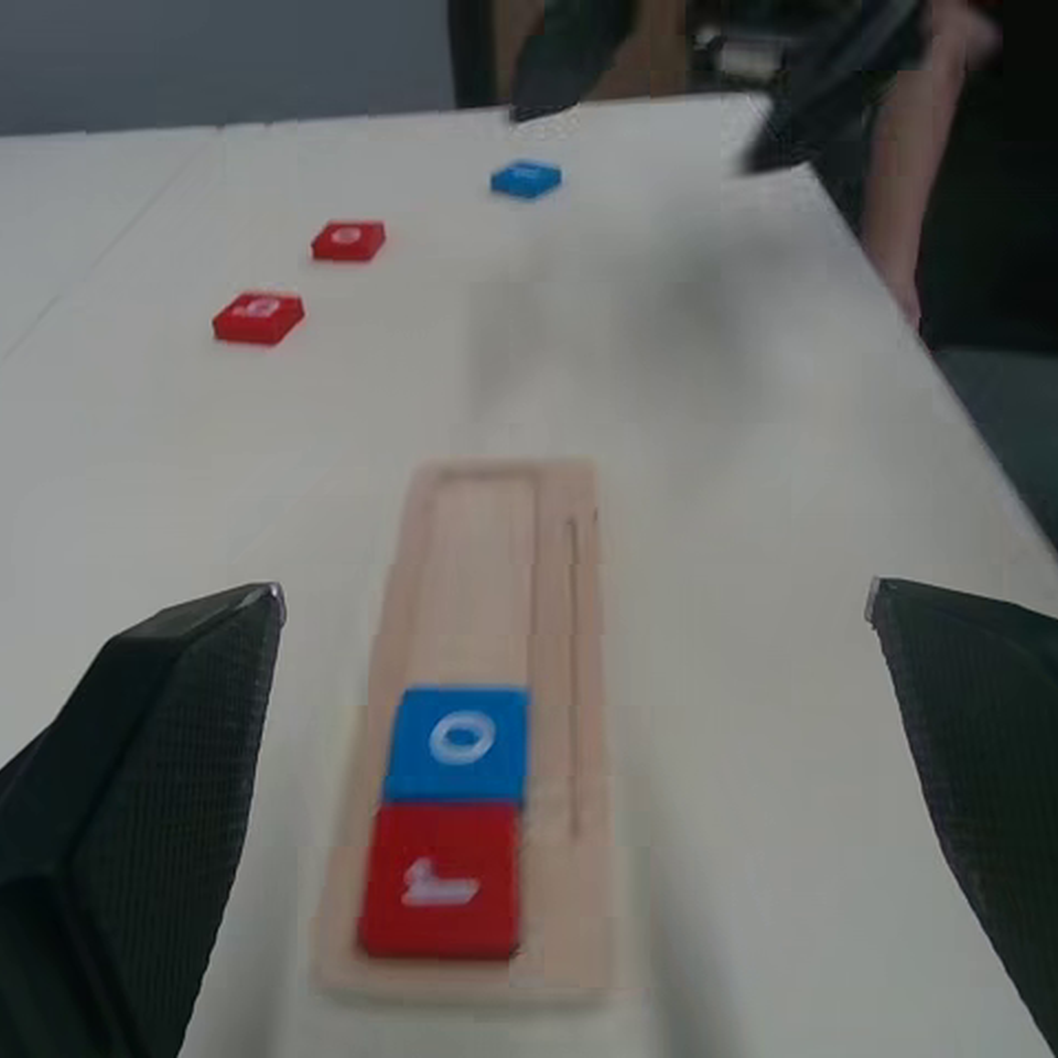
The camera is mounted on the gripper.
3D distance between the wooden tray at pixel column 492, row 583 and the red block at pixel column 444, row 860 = 8 cm
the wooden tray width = 6 cm
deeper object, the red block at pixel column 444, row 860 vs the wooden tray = the wooden tray
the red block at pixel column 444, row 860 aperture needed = 3 cm
